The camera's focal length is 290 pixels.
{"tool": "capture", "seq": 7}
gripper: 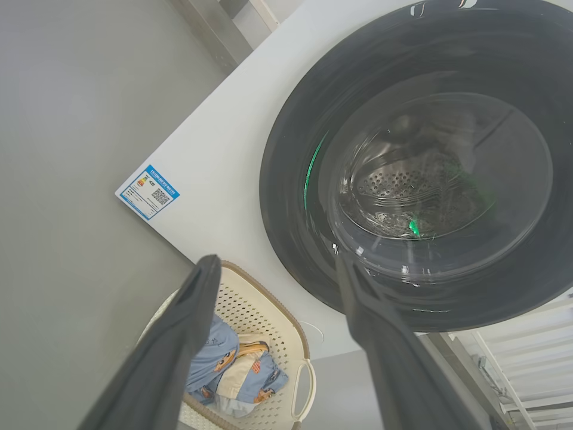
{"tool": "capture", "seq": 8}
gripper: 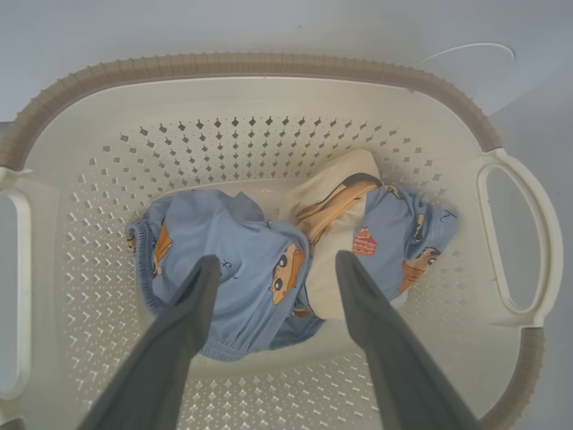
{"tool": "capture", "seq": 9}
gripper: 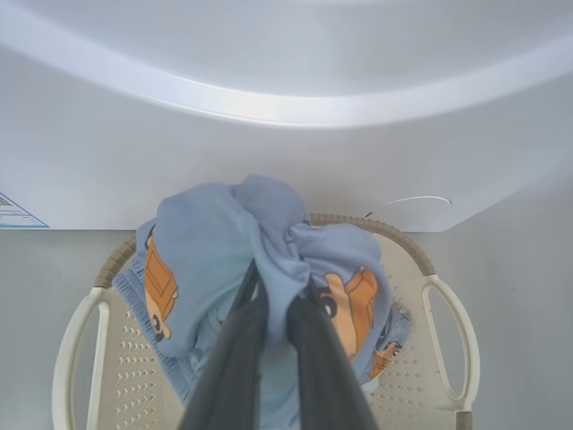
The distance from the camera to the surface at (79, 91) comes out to 15.1 cm.
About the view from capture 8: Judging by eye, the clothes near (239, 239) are 20.7 cm from the camera.
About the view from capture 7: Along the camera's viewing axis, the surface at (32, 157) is 45.9 cm out.
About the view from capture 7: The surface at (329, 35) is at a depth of 32.5 cm.
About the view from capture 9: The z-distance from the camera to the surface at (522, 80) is 17.1 cm.
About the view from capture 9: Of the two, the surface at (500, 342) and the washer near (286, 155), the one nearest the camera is the washer near (286, 155).
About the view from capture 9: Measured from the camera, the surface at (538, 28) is 15.0 cm away.
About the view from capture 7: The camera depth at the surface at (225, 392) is 49.4 cm.
